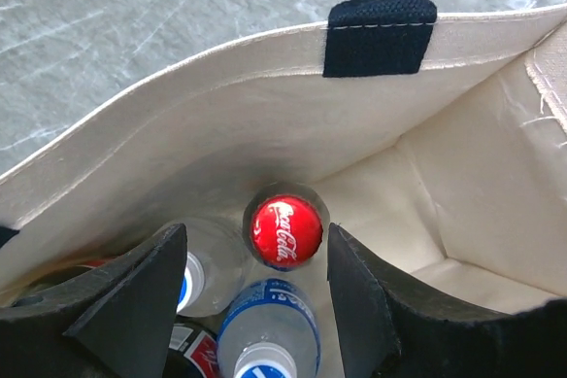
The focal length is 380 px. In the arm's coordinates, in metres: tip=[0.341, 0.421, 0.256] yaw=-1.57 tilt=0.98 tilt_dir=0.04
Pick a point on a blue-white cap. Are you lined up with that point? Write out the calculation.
Blue-white cap: at (266, 374)
Going straight down, the gripper lands at: (254, 232)
Offset right in the picture ≈ 0.003 m
Offset up in the picture ≈ -0.065 m
Picture right, in the arm's axes = (cos(yaw), sin(yaw)) = (cos(-1.57), sin(-1.57)) = (0.001, -1.000)
Picture up, in the arm's axes = (-sin(yaw), cos(yaw)) = (1.000, 0.001)
Move = offset right * picture right + offset up * picture up = 0.003 * (0.001, -1.000) + (-0.065) * (1.000, 0.001) = (-0.065, -0.003) m
Target = tip + move = (0.341, 0.421) + (-0.065, -0.003) = (0.276, 0.418) m
Length of the move = sqrt((-0.065)^2 + (-0.003)^2) = 0.065 m
Lined up (within 0.02 m)? 0.065 >= 0.02, so no
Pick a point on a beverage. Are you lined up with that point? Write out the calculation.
Beverage: at (268, 338)
Going straight down, the gripper lands at: (254, 232)
Offset right in the picture ≈ 0.002 m
Offset up in the picture ≈ -0.058 m
Picture right, in the arm's axes = (cos(yaw), sin(yaw)) = (cos(-1.57), sin(-1.57)) = (0.001, -1.000)
Picture up, in the arm's axes = (-sin(yaw), cos(yaw)) = (1.000, 0.001)
Move = offset right * picture right + offset up * picture up = 0.002 * (0.001, -1.000) + (-0.058) * (1.000, 0.001) = (-0.058, -0.002) m
Target = tip + move = (0.341, 0.421) + (-0.058, -0.002) = (0.283, 0.419) m
Length of the move = sqrt((-0.058)^2 + (-0.002)^2) = 0.058 m
Lined up (within 0.02 m)? 0.058 >= 0.02, so no
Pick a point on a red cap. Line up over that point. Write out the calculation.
Red cap: at (285, 228)
Going straight down, the gripper lands at: (254, 232)
Offset right in the picture ≈ 0.012 m
Offset up in the picture ≈ 0.001 m
Picture right, in the arm's axes = (cos(yaw), sin(yaw)) = (cos(-1.57), sin(-1.57)) = (0.001, -1.000)
Picture up, in the arm's axes = (-sin(yaw), cos(yaw)) = (1.000, 0.001)
Move = offset right * picture right + offset up * picture up = 0.012 * (0.001, -1.000) + 0.001 * (1.000, 0.001) = (0.001, -0.012) m
Target = tip + move = (0.341, 0.421) + (0.001, -0.012) = (0.342, 0.409) m
Length of the move = sqrt(0.001^2 + (-0.012)^2) = 0.012 m
Lined up already (within 0.02 m)? 0.012 < 0.02, so yes
